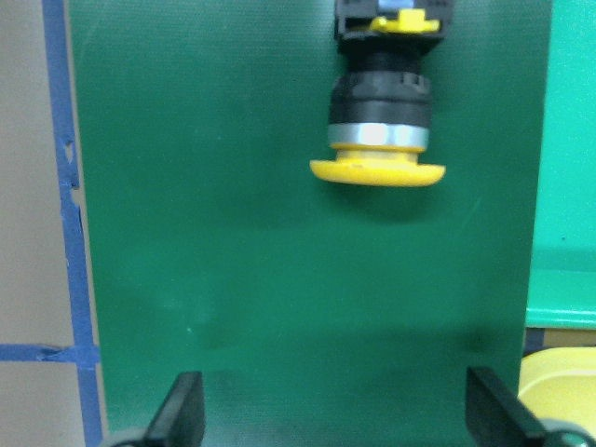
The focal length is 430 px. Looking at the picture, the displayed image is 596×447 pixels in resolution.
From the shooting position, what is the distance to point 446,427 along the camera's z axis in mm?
157

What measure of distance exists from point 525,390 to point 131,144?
0.654ft

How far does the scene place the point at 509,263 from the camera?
0.146 meters

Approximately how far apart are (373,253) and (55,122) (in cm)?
16.7

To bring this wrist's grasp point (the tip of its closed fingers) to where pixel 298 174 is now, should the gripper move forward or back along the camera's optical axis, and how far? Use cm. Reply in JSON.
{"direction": "back", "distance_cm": 1.9}

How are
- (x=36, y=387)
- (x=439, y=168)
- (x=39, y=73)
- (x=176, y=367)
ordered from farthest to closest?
(x=36, y=387), (x=39, y=73), (x=176, y=367), (x=439, y=168)

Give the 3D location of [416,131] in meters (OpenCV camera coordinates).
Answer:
(0.033, -0.026, 0.123)

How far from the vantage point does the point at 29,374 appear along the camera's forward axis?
0.231 meters

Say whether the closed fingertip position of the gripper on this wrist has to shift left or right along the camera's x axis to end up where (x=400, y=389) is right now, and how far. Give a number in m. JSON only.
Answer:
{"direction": "right", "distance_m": 0.024}

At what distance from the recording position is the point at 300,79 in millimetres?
136

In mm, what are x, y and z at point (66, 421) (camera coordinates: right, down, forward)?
(-128, 109, 236)

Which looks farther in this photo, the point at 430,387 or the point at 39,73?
the point at 39,73

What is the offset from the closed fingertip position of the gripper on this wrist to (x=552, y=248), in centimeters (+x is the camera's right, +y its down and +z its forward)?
(11.6, -4.5, 5.8)

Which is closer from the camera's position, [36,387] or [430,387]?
[430,387]

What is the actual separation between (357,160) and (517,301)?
77 mm

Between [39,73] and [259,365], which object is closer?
[259,365]

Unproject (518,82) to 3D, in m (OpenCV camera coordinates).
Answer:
(0.068, -0.044, 0.135)

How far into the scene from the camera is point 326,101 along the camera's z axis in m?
0.137

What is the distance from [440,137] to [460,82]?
0.018 m

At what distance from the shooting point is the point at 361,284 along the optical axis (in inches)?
5.82

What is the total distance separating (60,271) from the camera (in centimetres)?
22.1

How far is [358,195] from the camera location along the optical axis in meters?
0.142

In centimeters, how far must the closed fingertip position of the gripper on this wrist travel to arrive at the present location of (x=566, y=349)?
11.8

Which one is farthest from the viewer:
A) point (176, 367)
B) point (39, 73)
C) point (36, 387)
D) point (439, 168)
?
point (36, 387)

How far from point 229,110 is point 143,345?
8.6 centimetres

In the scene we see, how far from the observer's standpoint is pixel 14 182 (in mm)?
214
